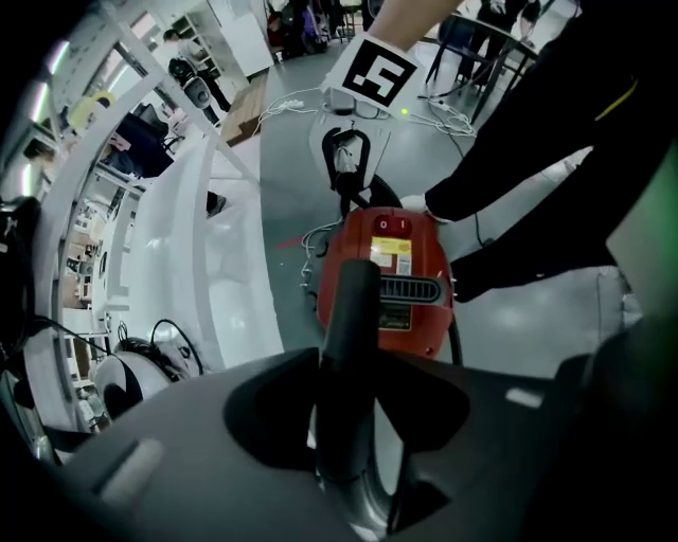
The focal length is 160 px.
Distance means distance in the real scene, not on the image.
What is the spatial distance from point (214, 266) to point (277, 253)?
1.722 ft

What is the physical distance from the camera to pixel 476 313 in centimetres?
56.7

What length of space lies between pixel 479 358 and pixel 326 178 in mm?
890

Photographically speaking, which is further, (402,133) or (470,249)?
(402,133)

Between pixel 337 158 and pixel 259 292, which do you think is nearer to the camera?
pixel 337 158

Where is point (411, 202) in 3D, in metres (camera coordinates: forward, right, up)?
(0.648, 0.304, 0.302)

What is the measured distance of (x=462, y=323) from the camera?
0.568m

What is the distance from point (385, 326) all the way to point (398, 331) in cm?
2.0

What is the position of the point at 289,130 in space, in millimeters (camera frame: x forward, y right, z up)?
(831, -356, 932)

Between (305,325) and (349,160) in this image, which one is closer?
(349,160)

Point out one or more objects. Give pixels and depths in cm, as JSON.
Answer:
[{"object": "black tube", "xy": [349, 317], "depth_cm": 9.8}]

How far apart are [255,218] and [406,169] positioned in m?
0.891

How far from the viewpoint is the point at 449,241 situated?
26.01 inches

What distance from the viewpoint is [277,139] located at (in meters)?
0.829

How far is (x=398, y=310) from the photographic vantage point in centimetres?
20.5

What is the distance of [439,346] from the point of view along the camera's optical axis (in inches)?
7.65

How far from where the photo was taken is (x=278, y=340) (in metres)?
0.734

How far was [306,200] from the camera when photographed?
727 millimetres
